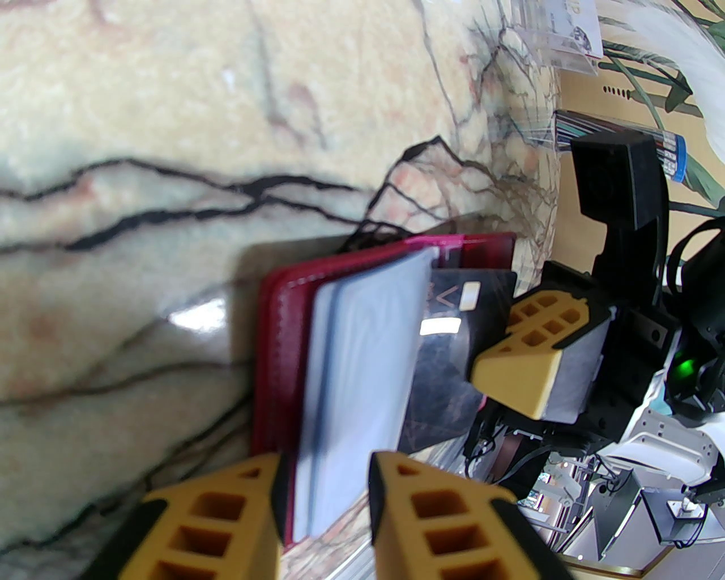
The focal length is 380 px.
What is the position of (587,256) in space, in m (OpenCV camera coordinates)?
(0.453, -0.038, 0.541)

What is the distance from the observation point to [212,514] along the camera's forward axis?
0.225ft

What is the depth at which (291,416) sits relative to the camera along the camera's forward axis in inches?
3.41

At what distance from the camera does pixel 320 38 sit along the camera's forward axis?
73 mm

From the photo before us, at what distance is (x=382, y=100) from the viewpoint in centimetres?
9.7

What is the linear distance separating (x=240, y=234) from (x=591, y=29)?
33.0 cm

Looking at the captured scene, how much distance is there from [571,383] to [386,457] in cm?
10.9

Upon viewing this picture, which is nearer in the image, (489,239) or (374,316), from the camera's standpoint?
(374,316)

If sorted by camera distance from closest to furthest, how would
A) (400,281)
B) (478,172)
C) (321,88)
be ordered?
(321,88), (400,281), (478,172)

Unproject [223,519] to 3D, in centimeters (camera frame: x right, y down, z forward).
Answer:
(-2.4, 5.5, 7.0)

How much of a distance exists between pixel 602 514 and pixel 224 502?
1.018 metres

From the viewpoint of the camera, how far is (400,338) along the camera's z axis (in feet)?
0.369

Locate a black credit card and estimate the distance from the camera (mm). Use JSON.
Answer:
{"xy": [448, 339], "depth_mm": 137}

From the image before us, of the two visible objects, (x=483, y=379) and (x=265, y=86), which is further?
(x=483, y=379)

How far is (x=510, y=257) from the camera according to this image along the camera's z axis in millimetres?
179

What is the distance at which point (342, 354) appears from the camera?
89mm

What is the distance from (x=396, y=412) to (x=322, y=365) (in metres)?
0.056

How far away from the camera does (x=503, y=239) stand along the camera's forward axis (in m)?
0.171
